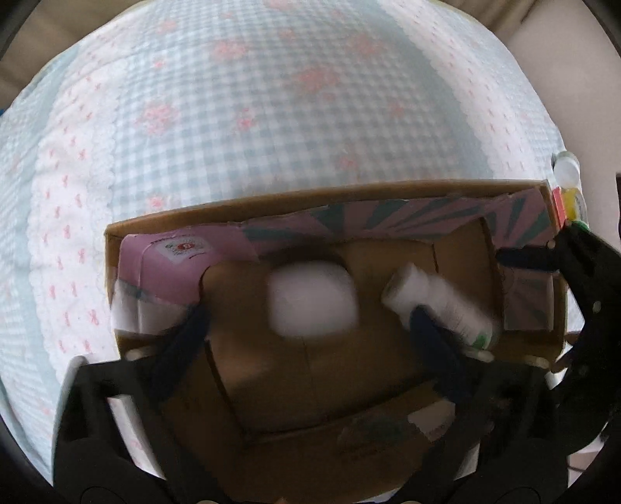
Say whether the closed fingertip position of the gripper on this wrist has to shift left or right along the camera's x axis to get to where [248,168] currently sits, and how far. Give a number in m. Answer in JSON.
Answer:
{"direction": "left", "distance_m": 0.045}

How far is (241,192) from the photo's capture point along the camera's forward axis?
0.530ft

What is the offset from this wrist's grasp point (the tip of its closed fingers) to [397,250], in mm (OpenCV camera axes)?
(72, -27, 59)

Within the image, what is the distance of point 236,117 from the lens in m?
0.171

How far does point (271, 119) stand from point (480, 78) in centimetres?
34.9

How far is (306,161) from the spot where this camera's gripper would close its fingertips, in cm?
10.4

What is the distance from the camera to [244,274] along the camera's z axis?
16.8cm

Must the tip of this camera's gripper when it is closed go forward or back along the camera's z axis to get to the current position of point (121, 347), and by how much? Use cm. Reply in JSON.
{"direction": "back", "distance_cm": 5.3}

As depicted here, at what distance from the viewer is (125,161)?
0.495ft

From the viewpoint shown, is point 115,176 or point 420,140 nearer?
point 115,176

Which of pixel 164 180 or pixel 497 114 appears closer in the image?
pixel 164 180

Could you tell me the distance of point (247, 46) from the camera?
18.6cm

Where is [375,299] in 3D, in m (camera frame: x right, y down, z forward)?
(0.051, 0.046, 0.179)

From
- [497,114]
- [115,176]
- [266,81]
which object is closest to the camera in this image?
[115,176]

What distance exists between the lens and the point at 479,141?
0.210 metres

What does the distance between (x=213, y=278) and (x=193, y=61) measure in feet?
0.732

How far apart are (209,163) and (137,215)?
0.070m

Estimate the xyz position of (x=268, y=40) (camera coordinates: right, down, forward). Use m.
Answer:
(-0.047, -0.222, 0.191)

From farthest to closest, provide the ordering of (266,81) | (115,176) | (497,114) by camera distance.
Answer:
(497,114) > (266,81) > (115,176)

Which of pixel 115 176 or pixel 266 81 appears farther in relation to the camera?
pixel 266 81

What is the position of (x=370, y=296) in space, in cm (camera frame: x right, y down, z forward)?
(4.7, 4.3, 17.9)

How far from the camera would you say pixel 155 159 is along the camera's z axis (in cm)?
15.6

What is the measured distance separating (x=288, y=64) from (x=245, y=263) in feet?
0.628

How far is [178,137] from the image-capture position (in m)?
0.161

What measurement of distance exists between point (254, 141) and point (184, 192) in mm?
66

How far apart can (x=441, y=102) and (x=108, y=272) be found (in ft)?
1.071

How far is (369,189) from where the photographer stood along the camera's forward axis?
0.333 ft
